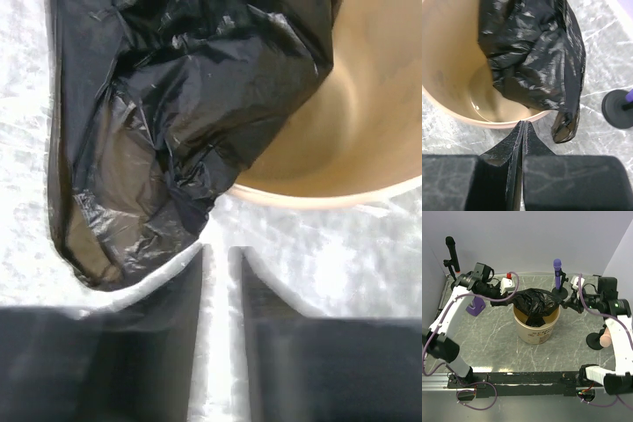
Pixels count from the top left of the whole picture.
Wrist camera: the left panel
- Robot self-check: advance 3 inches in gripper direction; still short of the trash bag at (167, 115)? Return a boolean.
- False
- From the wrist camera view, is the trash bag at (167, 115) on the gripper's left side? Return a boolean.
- True
